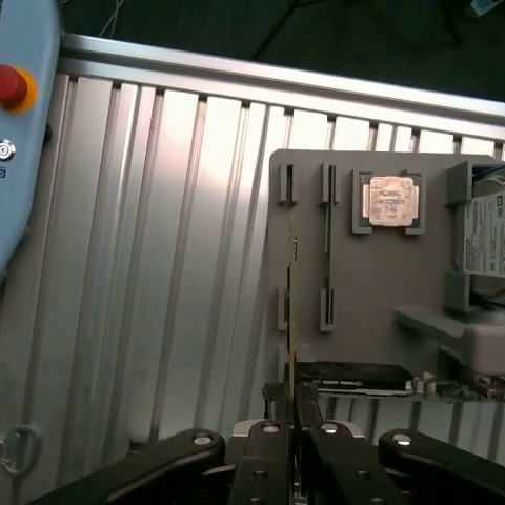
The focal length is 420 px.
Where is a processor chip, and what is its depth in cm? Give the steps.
Location: (392, 195)
Edges: (368, 201), (418, 201)
Size in the image = 418 - 368 = 50 px
Actual size: about 4.4 cm
Depth = focal length * actual size / size in the image = 420 * 4.4 / 50 = 37.0 cm
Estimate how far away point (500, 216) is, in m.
0.301
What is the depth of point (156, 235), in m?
0.379
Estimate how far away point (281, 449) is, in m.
0.094
